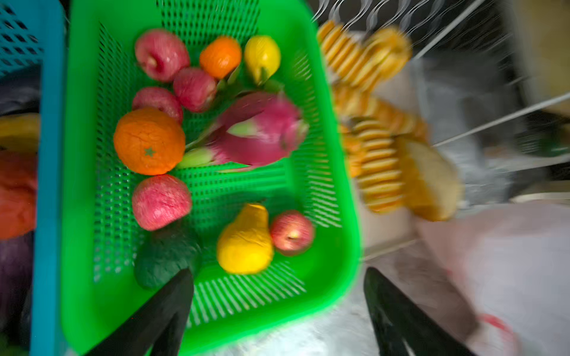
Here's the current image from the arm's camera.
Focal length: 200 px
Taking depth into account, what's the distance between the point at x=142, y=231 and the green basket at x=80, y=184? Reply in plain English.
It's about 7.9 centimetres.
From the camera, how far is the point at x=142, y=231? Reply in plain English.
22.3 centimetres, roughly.
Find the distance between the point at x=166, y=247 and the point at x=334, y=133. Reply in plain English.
I'd say 21.7 centimetres.
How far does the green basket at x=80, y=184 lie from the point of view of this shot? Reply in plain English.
The depth is 16.8 centimetres.
